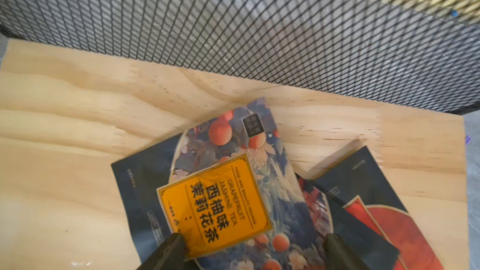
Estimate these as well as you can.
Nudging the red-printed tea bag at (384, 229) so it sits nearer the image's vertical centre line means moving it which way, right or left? left
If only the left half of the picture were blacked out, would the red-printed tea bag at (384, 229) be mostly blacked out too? no
